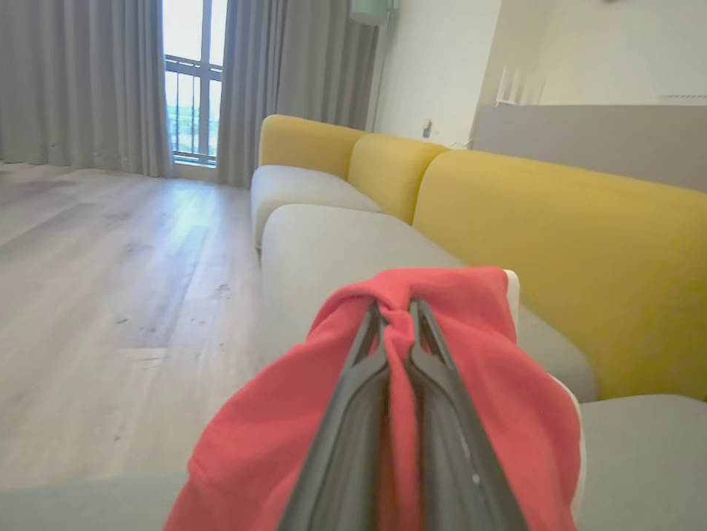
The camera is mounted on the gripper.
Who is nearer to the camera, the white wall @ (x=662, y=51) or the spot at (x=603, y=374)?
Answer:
The spot at (x=603, y=374).
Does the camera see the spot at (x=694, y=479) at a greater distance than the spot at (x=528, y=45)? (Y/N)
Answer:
N.
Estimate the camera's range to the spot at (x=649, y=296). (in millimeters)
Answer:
591 millimeters.
